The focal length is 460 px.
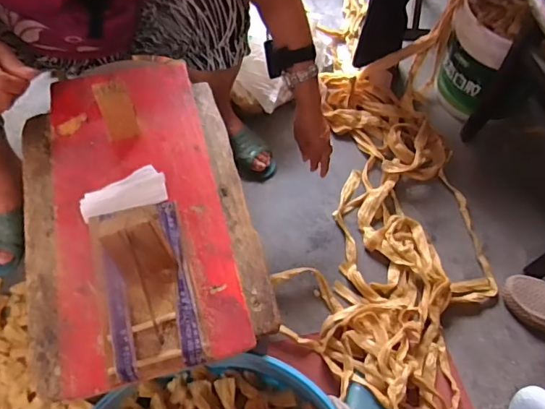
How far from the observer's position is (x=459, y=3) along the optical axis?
1012 millimetres

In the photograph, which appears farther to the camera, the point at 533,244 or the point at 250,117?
the point at 250,117

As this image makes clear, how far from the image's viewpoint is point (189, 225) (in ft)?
1.588

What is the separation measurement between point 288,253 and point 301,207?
11.5 cm

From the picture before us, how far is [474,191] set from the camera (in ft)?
3.490

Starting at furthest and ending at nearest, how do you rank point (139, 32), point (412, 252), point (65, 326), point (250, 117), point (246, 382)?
point (250, 117)
point (412, 252)
point (139, 32)
point (246, 382)
point (65, 326)

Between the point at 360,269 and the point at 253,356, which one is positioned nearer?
the point at 253,356

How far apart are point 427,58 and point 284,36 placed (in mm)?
510

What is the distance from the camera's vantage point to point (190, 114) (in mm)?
560

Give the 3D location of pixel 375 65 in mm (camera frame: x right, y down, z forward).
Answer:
(256, -344, 1127)

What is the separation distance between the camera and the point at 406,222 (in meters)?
0.959

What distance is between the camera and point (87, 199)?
0.488 metres

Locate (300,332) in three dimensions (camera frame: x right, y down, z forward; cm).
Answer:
(5.3, 23.7, 86.6)

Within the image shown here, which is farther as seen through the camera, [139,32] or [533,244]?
[533,244]

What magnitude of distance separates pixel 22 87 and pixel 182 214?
0.222 metres

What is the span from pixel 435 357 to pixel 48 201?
27.11 inches

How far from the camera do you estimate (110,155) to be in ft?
1.717

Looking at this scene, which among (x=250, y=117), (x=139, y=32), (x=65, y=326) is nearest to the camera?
(x=65, y=326)

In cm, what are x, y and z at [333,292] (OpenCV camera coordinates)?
(12.0, 17.2, 91.0)

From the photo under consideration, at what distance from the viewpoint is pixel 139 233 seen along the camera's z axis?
1.260 feet

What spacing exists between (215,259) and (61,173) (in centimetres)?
19.5

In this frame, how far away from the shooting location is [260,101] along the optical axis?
1.013m

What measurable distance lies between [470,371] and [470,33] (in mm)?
697
